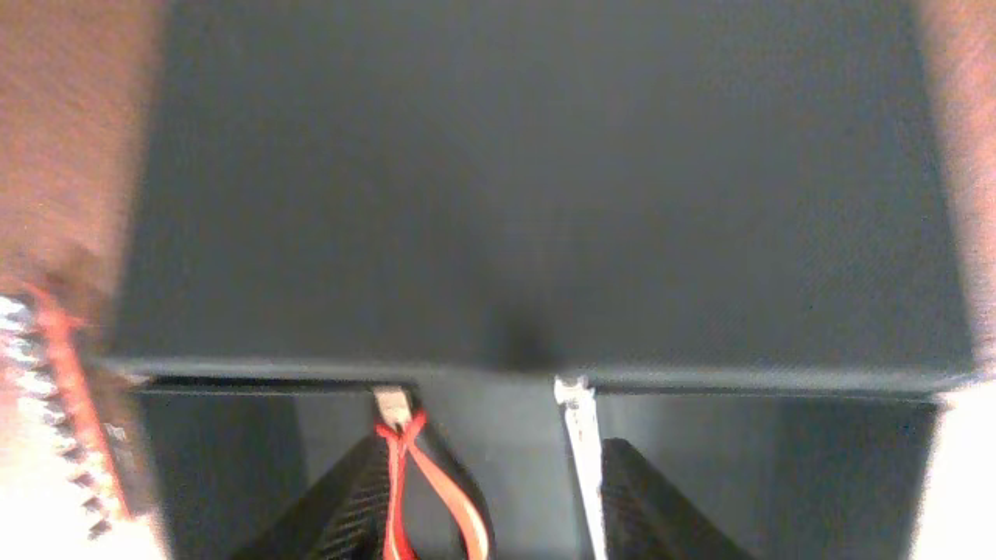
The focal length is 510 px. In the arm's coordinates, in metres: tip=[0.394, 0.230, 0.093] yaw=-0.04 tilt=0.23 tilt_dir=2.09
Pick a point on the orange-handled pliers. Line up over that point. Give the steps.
Orange-handled pliers: at (399, 430)
Where the gripper would land: (527, 306)
Offset right in the image: about -0.052 m
Offset up in the image: about -0.054 m
Image right, in the arm's axes = (cos(yaw), sin(yaw)) = (cos(-0.04), sin(-0.04)) = (0.999, -0.040)
Image up, in the arm's axes = (-sin(yaw), cos(yaw)) = (0.040, 0.999)
Move = offset right * image right + offset up * image up = -0.052 * (0.999, -0.040) + (-0.054) * (0.040, 0.999) = (-0.054, -0.052) m
New position = tip + move = (0.394, 0.230) + (-0.054, -0.052) = (0.340, 0.178) m
Distance to move = sqrt((-0.054)^2 + (-0.052)^2) = 0.075 m
Lined up before the move (within 0.02 m)? 0.075 >= 0.02, so no
